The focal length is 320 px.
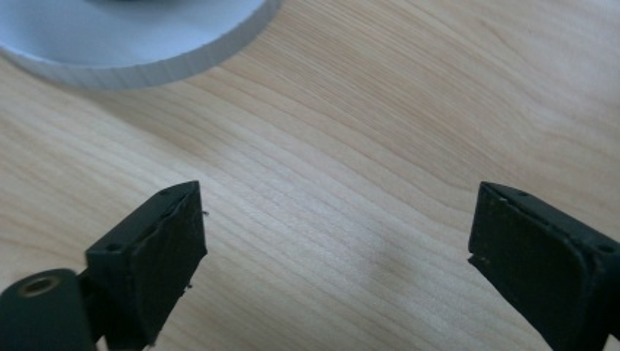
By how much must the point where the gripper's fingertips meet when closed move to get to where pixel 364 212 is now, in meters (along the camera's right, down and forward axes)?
(0.015, 0.007, 0.024)

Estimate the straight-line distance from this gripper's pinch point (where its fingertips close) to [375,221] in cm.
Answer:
3.2

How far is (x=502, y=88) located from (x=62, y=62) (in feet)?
0.677

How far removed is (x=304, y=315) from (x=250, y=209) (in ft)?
0.154

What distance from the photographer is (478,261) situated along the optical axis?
9.1 cm

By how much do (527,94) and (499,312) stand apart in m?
0.109

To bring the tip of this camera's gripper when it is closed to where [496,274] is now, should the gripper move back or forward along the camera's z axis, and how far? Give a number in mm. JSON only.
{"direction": "back", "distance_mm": 28}

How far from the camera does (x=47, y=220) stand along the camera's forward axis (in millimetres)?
127

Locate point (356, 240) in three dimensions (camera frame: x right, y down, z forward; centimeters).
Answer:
(2.0, 2.7, 13.2)

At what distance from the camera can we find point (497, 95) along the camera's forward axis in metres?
0.160

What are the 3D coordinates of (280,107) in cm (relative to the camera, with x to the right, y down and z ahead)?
(-1.4, -3.3, 15.0)

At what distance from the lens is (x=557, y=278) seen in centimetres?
6.5

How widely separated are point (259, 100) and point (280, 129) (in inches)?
0.72

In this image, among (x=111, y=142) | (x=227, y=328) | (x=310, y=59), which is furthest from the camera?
(x=310, y=59)

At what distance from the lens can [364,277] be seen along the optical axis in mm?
128

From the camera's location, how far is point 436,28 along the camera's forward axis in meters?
0.172

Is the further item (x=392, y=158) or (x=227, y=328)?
(x=392, y=158)

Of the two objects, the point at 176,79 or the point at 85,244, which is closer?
the point at 85,244

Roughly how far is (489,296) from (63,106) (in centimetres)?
20.3

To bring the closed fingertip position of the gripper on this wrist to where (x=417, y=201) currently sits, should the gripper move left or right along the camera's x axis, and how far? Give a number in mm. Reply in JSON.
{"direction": "right", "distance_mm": 39}

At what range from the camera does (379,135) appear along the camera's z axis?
14.8 cm

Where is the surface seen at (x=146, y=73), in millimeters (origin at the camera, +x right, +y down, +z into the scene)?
(-73, -46, 142)

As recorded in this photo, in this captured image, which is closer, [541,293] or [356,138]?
[541,293]

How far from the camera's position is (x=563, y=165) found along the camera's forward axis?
0.150 m

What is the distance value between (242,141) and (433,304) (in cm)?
10.6

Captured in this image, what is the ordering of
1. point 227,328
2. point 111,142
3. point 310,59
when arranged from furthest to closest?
point 310,59
point 111,142
point 227,328

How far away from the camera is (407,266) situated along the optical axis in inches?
5.12
